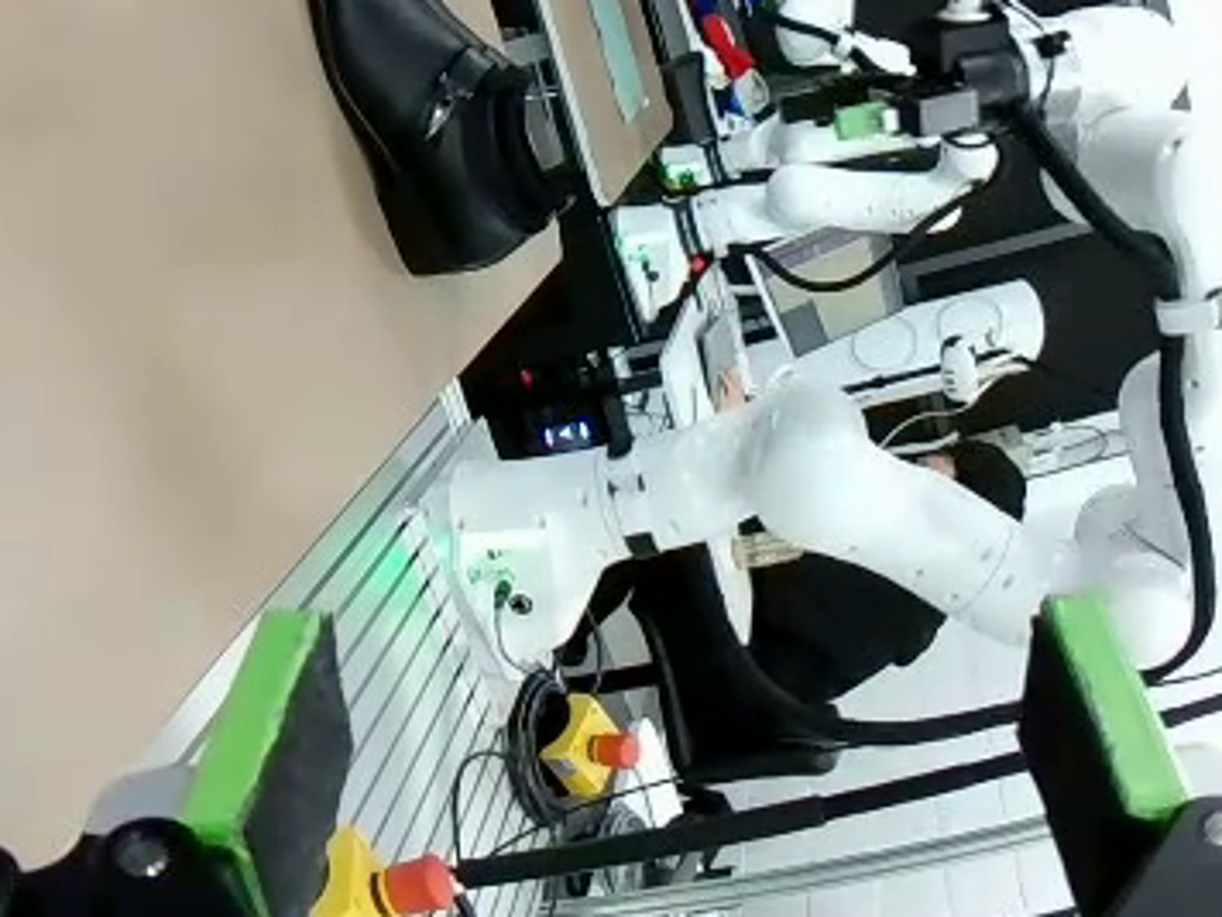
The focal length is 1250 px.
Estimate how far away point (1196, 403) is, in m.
0.92
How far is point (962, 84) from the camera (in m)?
0.92
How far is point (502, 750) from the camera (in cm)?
110.4
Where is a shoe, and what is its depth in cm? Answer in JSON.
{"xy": [434, 101], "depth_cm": 79.2}
